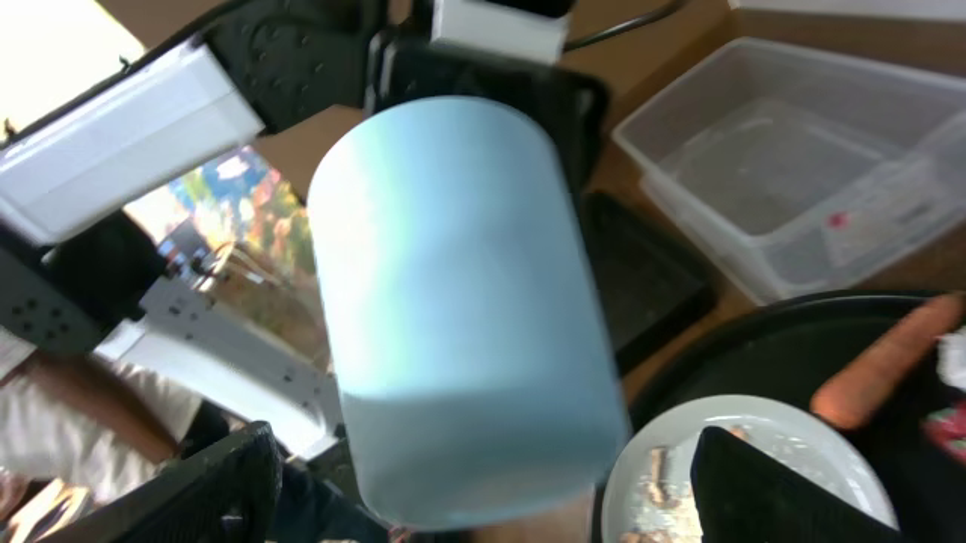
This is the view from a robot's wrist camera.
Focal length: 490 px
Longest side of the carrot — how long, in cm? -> Approximately 12.4 cm.
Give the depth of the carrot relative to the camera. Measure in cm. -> That's 33.4 cm.
